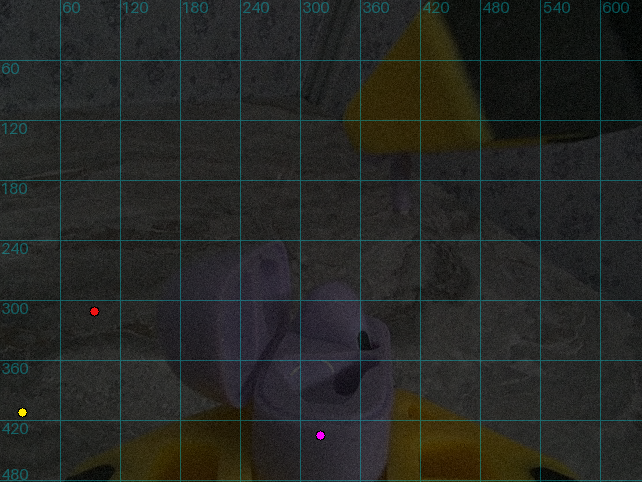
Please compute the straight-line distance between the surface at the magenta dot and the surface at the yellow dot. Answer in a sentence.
The estimated distance from the surface at the yellow dot to the surface at the magenta dot is 240 mm.
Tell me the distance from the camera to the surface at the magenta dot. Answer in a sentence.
The range from the camera to the surface at the magenta dot is 56 mm.
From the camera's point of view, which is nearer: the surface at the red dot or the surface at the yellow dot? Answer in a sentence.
Of the two, the surface at the red dot and the surface at the yellow dot, the one nearest the camera is the surface at the yellow dot.
